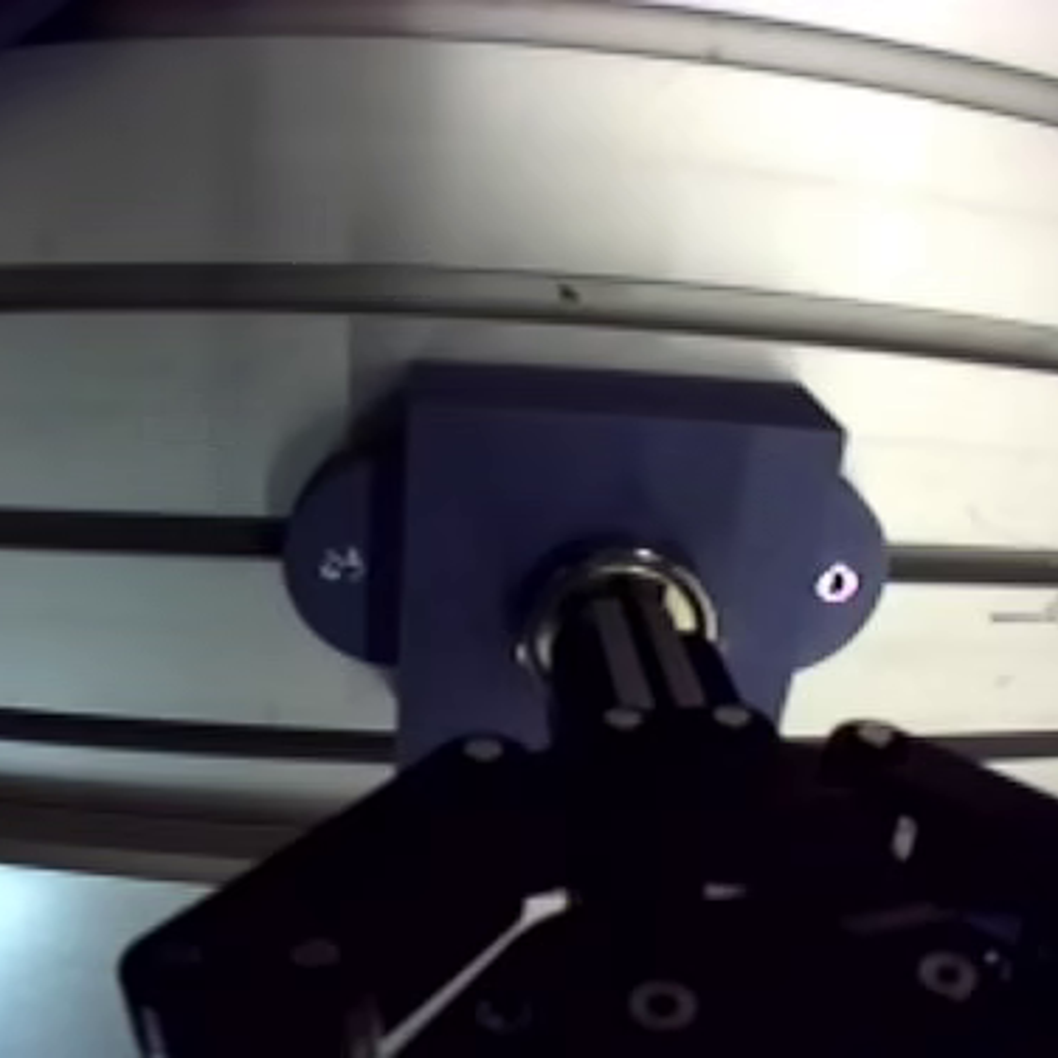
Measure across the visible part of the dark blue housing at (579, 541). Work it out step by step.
Actual size ≈ 11.4 cm
Edge pixels: (286, 576), (870, 508)
Size in the image = √((870 − 286)² + (576 − 508)²) = 588 px
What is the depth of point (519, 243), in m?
0.184
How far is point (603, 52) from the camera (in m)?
0.170
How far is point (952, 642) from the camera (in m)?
0.223
